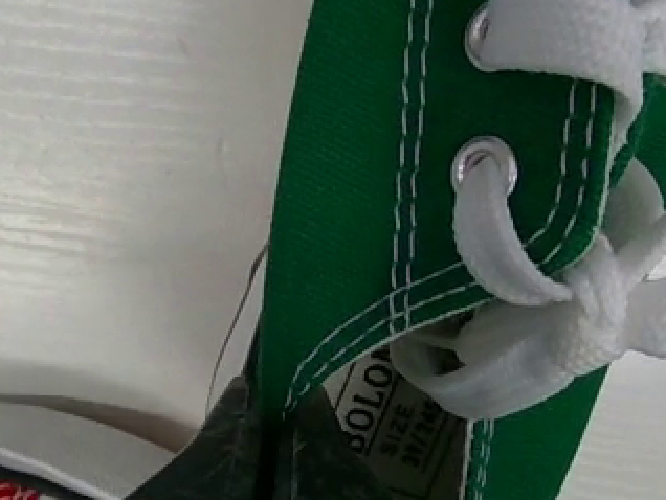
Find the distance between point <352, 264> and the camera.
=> Roughly 11.6 cm
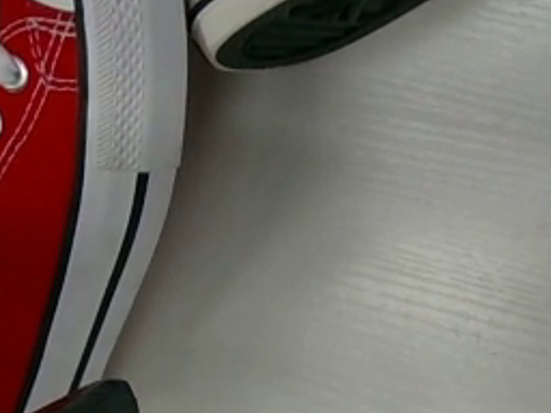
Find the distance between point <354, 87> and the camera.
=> Roughly 27.6 cm
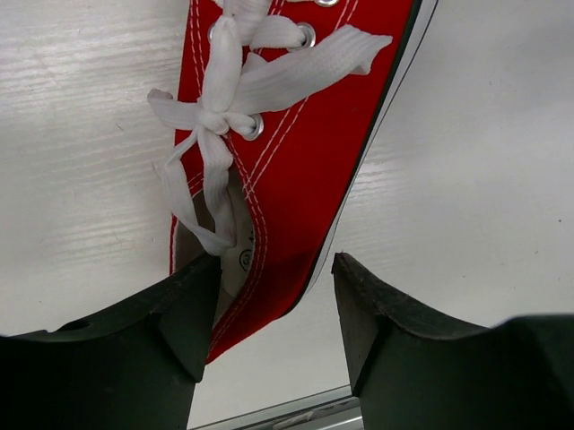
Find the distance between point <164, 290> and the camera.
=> Roughly 10.0 cm
